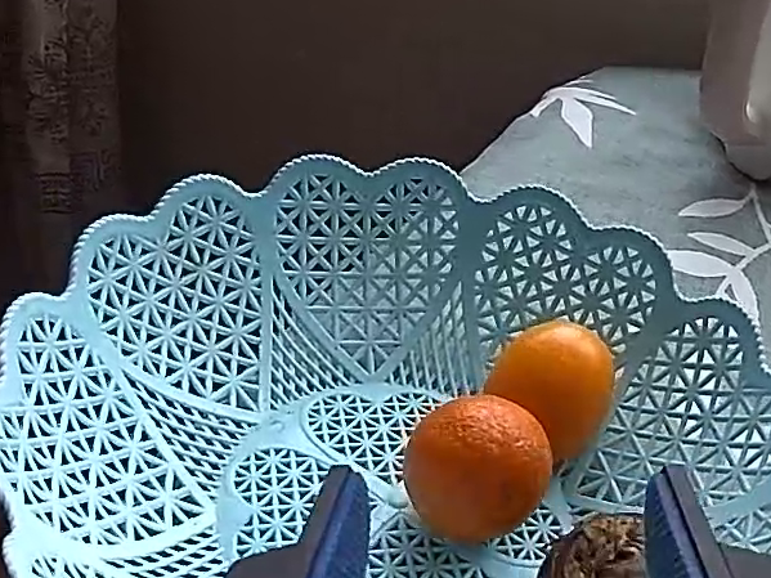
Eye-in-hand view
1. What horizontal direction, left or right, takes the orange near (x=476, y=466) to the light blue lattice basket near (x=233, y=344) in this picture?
left
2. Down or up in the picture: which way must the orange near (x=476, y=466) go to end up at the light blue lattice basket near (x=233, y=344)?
up
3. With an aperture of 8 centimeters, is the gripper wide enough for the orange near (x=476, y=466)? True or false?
True
